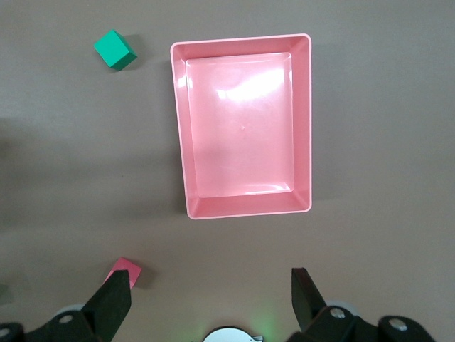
With the gripper opened to 20 inches, will the pink tray near <244, 88> fit between the fingers? Answer yes or no.
yes
